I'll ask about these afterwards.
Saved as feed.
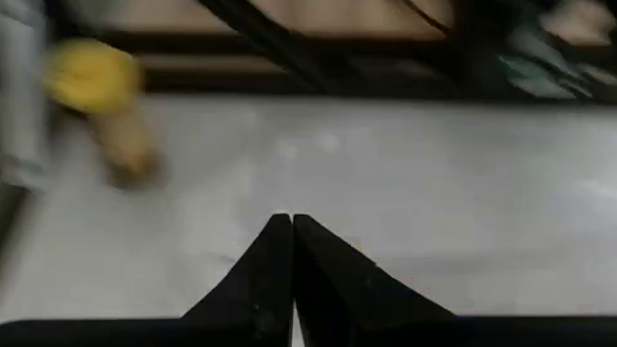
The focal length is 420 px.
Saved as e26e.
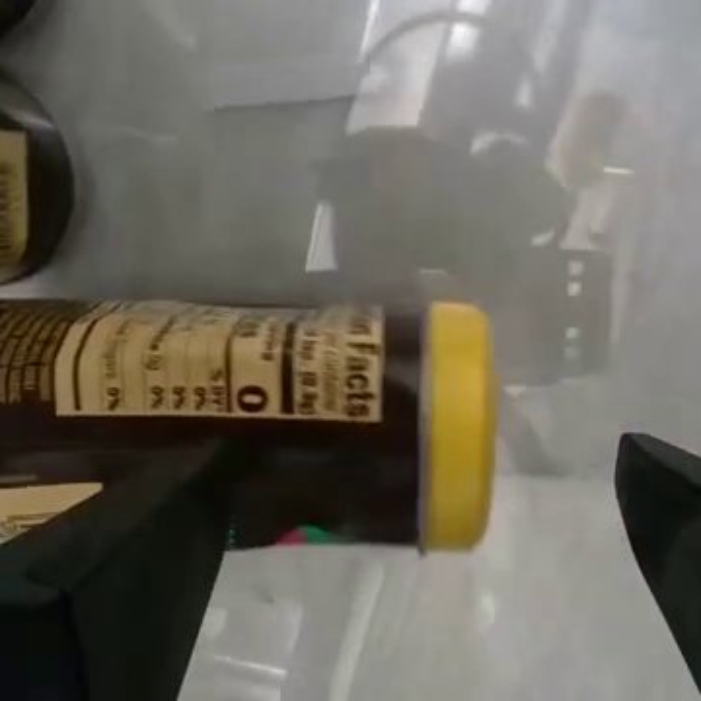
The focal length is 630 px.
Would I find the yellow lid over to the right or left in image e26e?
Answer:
right
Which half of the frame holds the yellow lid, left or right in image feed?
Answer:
left
